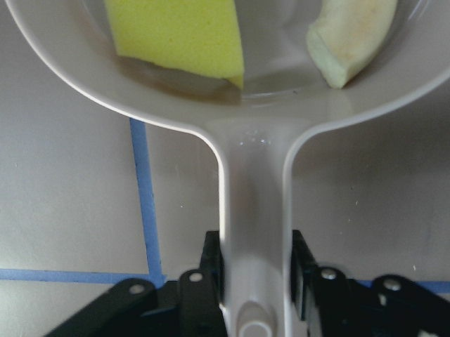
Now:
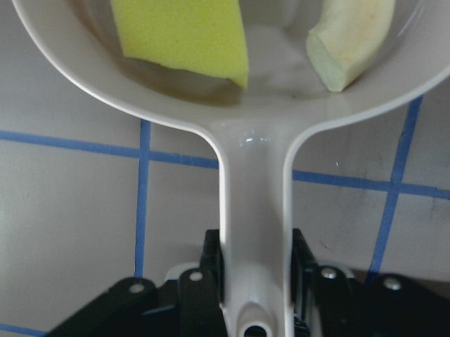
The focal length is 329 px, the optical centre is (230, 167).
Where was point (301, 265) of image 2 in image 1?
on the gripper
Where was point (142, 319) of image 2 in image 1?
on the gripper
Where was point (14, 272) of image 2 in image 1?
out of view
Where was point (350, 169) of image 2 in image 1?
[433, 273]
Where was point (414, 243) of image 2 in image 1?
out of view
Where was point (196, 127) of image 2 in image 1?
moved
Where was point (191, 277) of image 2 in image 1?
on the gripper
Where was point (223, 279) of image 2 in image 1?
moved
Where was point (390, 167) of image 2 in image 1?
out of view
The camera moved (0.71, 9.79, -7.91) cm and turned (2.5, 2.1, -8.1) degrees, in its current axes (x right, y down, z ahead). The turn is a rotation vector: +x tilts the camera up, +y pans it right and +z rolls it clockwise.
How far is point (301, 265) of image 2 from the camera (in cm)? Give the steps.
Same point in image 1: it moves with the camera, so can't triangulate
Depth ~ 12.2 cm
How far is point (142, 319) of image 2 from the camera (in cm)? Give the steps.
Same point in image 1: it moves with the camera, so can't triangulate
Depth ~ 9.9 cm
